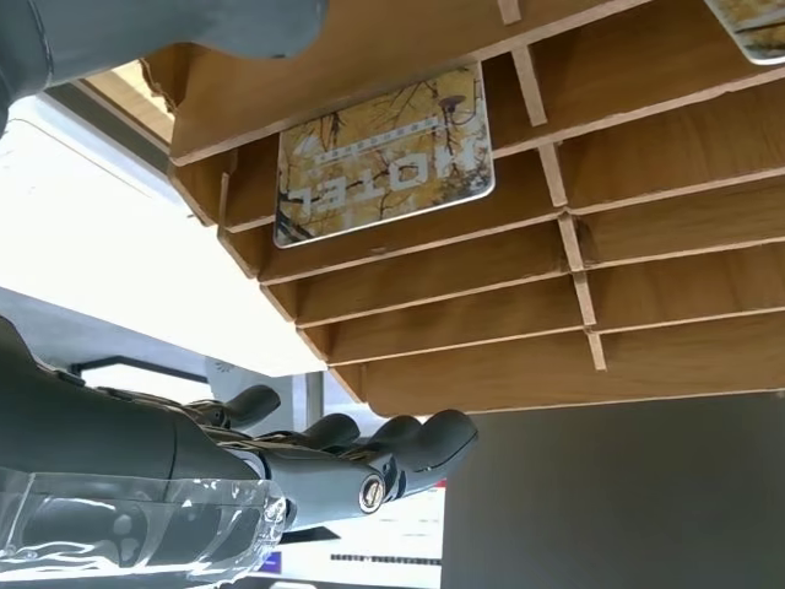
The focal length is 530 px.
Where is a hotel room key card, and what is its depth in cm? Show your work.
Location: (385, 152)
Edges: (276, 182), (487, 127)
Size in pixels = sqrt((487 - 276)^2 + (182 - 127)^2) = 218 px
Real size ≈ 5.3 cm
Depth = focal length * real size / size in pixels = 530 * 5.3 / 218 = 12.9 cm
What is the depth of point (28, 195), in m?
0.27
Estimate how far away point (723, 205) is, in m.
0.14
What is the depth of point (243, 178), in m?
0.17
